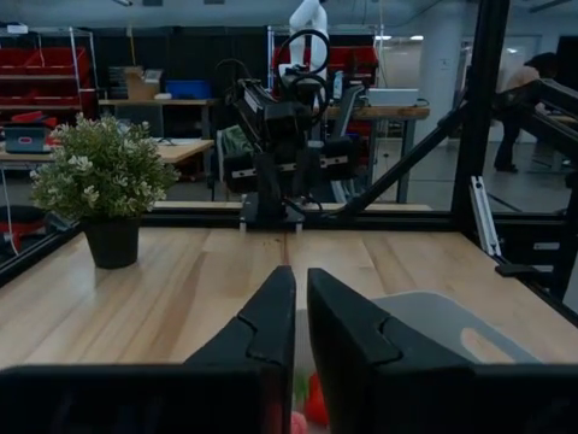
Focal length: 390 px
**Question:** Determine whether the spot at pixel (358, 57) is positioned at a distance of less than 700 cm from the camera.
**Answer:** yes

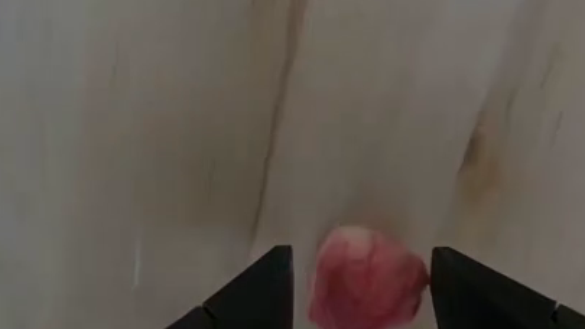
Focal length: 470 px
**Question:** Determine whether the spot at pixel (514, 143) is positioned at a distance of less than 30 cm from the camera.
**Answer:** yes

